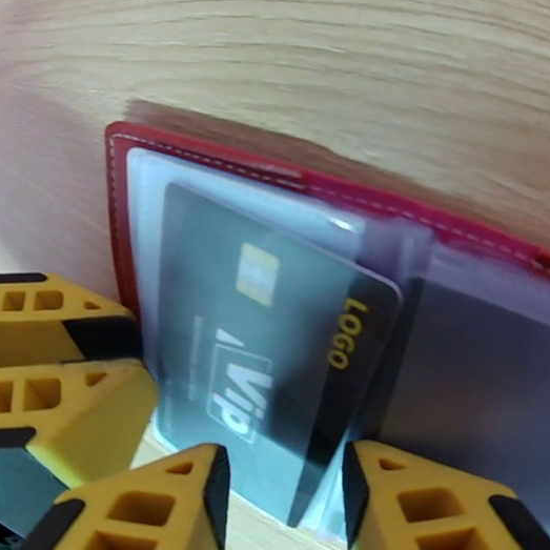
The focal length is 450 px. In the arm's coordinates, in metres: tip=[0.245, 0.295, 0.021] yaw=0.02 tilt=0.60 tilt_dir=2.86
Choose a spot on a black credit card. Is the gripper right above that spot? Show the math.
Black credit card: at (276, 326)
Where the gripper would land: (305, 448)
Gap right in the image ~ -0.007 m
Gap up in the image ~ 0.031 m
Image right, in the arm's axes = (cos(yaw), sin(yaw)) = (cos(0.02), sin(0.02)) = (1.000, 0.020)
Image up, in the arm's axes = (-sin(yaw), cos(yaw)) = (-0.020, 1.000)
Move = gap right * image right + gap up * image up = -0.007 * (1.000, 0.020) + 0.031 * (-0.020, 1.000) = (-0.008, 0.031) m
Goal = tip + move = (0.245, 0.295) + (-0.008, 0.031) = (0.237, 0.326) m
Distance to move = sqrt((-0.008)**2 + 0.031**2) = 0.032 m
Lined up (within 0.02 m)? 0.032 >= 0.02, so no
